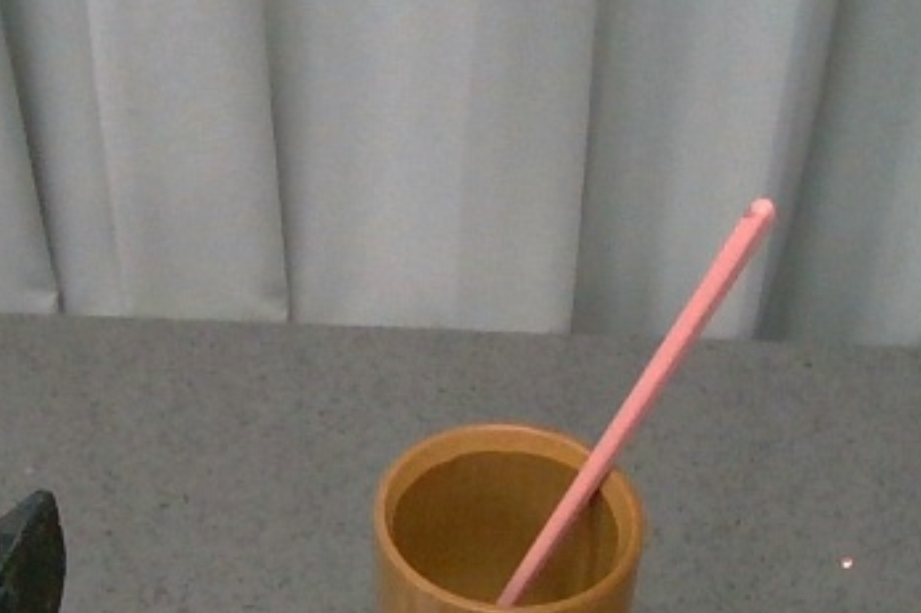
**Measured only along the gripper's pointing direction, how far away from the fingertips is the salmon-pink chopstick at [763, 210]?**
It's 18.8 centimetres.

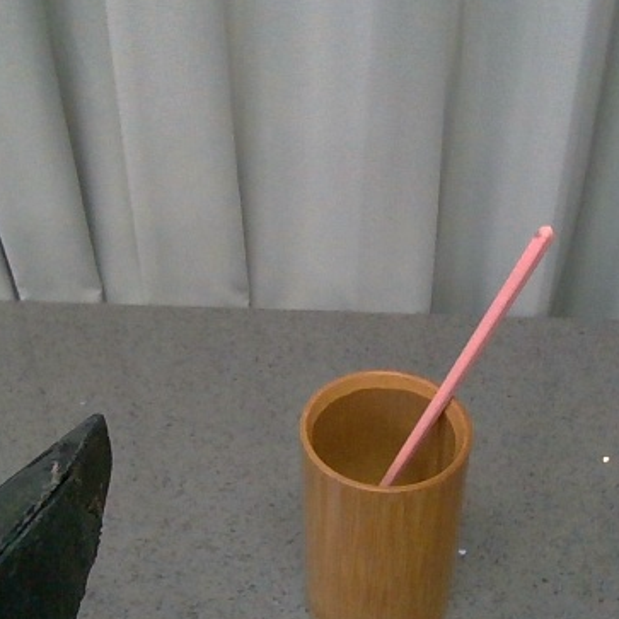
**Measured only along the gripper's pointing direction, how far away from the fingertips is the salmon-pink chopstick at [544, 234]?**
It's 19.9 centimetres.

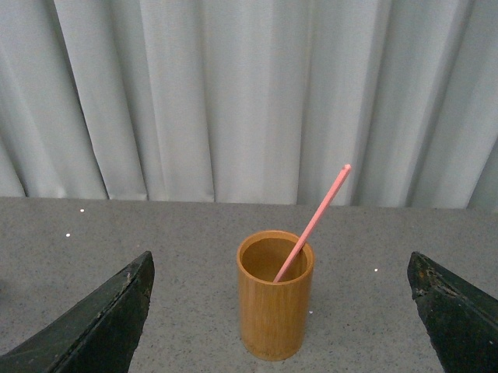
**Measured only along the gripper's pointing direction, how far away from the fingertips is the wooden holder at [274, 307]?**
It's 12.7 centimetres.

